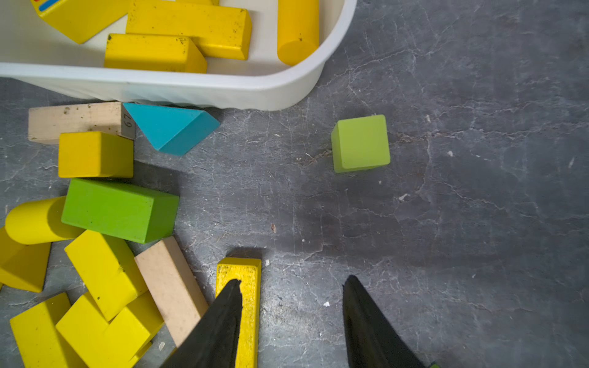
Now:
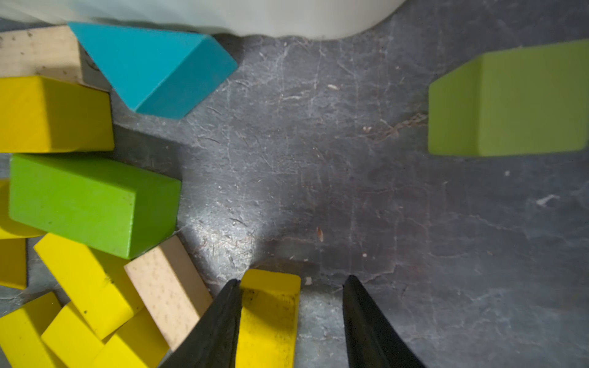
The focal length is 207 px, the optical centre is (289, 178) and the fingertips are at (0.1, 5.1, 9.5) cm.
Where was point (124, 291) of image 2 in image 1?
[131, 277]
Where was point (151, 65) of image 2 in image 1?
[170, 126]
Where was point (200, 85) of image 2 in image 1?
[198, 135]
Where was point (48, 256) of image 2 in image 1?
[75, 254]
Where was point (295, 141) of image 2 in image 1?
[256, 168]
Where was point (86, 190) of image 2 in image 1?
[120, 198]
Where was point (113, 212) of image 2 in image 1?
[137, 212]
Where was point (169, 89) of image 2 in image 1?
[179, 138]
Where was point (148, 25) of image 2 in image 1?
[170, 105]
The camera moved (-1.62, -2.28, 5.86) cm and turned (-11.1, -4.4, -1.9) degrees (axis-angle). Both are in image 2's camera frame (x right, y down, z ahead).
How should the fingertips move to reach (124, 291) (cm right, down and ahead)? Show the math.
Same point in image 1: (131, 277)
Lens distortion: small
With the camera's turn undone = (131, 277) rotated by (11.1, 4.4, 1.9) degrees = (162, 223)
Disparity in y = 223 − 291 = -68 px
Pixels from centre = 223 − 178 = 45 px
Depth = (focal length × move down − pixels from centre × move ahead) / disparity = (207 × (-2.28) − 45 × 5.86) / (-68) = (-471.96 − 263.7) / (-68) = -735.66 / (-68) = 10.8 cm
Right of the camera ≈ -8.7 cm
Down from the camera ≈ 5.5 cm
Offset = (right, down, depth) − fingertips = (-8.7, 5.5, 10.8) − (0.1, 5.1, 9.5) = (-8.8, 0.4, 1.3) cm
Between the fingers? no
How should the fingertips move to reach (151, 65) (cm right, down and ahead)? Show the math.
Same point in image 1: (170, 126)
Lens distortion: small
With the camera's turn undone = (170, 126) rotated by (11.1, 4.4, 1.9) degrees = (185, 80)
Disparity in x = 185 − 151 = 34 px
Pixels from centre = 185 − 289 = -104 px
Depth = (focal length × move right − pixels from centre × move ahead) / disparity = (207 × (-1.62) − (-104) × 5.86) / 34 = (-335.34 − (-609.44)) / 34 = 274.1 / 34 = 8.1 cm
Right of the camera ≈ -5.4 cm
Down from the camera ≈ -4.1 cm
Offset = (right, down, depth) − fingertips = (-5.4, -4.1, 8.1) − (0.1, 5.1, 9.5) = (-5.5, -9.2, -1.4) cm
Between the fingers? no
